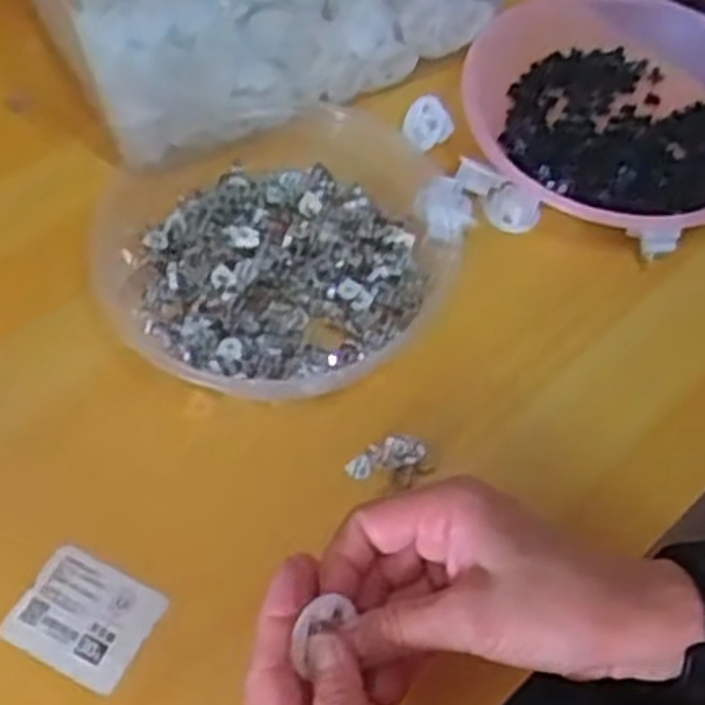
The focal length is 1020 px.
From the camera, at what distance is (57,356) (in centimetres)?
53.6

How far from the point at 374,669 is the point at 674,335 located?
0.272m

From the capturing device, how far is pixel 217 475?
49.9 cm

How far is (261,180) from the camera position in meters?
0.597

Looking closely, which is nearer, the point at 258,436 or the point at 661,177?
the point at 258,436

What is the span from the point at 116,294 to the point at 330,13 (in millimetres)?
235

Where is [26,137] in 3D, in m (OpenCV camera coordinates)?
(-0.191, -0.126, 0.610)

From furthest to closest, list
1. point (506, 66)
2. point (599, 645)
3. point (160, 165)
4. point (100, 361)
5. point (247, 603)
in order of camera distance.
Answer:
1. point (506, 66)
2. point (160, 165)
3. point (100, 361)
4. point (247, 603)
5. point (599, 645)

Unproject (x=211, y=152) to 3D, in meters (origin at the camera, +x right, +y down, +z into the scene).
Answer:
(-0.082, -0.116, 0.597)

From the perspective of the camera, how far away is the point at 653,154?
0.619 meters

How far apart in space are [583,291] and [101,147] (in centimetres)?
29.4

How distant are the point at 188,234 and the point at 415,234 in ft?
0.416

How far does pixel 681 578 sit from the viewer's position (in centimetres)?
37.2

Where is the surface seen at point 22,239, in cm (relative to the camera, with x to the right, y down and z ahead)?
(-17.9, -6.1, 56.2)

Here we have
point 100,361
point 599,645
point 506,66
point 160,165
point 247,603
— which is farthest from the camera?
point 506,66

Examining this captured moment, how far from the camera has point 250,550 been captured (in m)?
0.482

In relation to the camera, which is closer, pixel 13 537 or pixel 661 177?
pixel 13 537

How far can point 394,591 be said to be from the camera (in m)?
0.417

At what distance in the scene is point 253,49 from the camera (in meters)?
0.618

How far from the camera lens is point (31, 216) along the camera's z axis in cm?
57.0

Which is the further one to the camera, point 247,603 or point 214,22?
point 214,22

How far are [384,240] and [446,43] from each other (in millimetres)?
163

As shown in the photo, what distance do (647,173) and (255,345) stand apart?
257 millimetres
